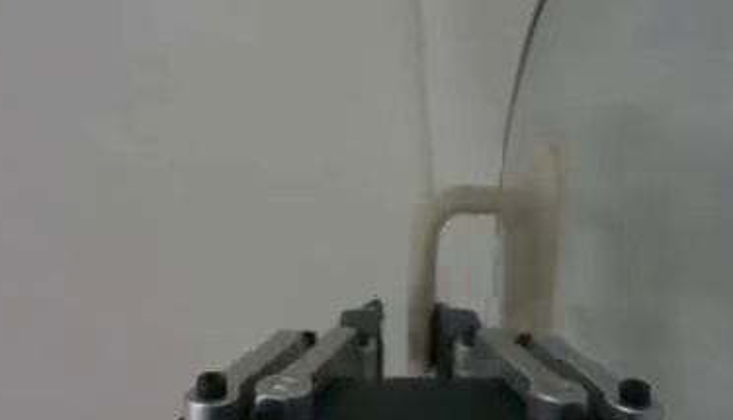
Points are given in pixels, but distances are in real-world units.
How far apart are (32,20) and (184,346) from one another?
1.032 feet

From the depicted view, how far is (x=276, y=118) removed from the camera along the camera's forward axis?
0.572 m

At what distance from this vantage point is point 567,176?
0.299 m

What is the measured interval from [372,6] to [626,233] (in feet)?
1.258

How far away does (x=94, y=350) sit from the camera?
573mm

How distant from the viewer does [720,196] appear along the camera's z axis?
0.197 meters

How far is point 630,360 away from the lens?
0.265 m

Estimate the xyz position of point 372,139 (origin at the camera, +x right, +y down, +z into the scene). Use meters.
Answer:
(0.005, -0.064, 0.579)

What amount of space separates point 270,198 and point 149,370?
18.3 cm

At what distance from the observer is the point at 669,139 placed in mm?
218

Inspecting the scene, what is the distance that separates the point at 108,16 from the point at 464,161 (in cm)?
34.2

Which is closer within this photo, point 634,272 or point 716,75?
point 716,75

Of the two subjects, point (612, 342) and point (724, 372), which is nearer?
point (724, 372)

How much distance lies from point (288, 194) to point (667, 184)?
395 mm

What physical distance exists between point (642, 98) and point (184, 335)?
1.507ft

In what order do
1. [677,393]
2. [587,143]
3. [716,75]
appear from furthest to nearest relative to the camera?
[587,143] > [677,393] > [716,75]

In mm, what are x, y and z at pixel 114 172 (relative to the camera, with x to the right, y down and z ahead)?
(-221, -33, 565)

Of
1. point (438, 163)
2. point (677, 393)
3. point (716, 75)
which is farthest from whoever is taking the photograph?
point (438, 163)

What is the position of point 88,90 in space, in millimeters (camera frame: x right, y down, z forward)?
(-243, -105, 560)

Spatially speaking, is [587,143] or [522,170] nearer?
[587,143]

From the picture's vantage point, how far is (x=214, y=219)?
1.882 ft

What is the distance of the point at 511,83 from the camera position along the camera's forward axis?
0.352 meters

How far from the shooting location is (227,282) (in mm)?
578
